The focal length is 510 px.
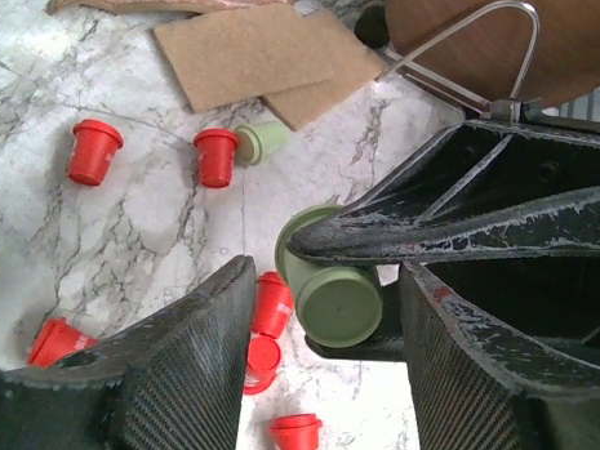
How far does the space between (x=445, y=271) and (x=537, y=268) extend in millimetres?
27

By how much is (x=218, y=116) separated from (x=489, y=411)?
16.72 inches

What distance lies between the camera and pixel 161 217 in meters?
0.40

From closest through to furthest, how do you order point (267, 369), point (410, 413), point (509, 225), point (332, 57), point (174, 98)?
point (509, 225), point (267, 369), point (410, 413), point (174, 98), point (332, 57)

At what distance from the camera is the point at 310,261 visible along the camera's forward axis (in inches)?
5.95

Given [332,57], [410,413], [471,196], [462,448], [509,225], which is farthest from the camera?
[332,57]

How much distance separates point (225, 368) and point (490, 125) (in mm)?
117

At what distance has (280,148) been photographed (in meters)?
0.46

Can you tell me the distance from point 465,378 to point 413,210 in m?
0.09

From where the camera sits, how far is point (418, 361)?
0.376ft

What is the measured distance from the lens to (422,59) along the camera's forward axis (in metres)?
0.52

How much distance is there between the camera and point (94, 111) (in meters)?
0.42

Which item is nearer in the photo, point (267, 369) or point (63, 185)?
point (267, 369)

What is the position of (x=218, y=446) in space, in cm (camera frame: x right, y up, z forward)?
(-1.7, -4.6, 10.8)

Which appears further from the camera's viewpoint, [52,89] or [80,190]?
[52,89]

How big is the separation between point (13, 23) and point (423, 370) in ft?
1.54

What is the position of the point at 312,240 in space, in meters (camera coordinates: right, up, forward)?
(0.004, -0.005, 0.152)

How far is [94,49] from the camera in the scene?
0.45 m

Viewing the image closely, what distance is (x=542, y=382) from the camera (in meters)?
0.06

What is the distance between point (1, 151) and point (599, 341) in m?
0.40

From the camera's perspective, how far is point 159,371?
3.03 inches

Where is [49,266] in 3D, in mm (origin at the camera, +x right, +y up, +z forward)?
(-172, -28, 359)

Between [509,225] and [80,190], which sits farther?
[80,190]
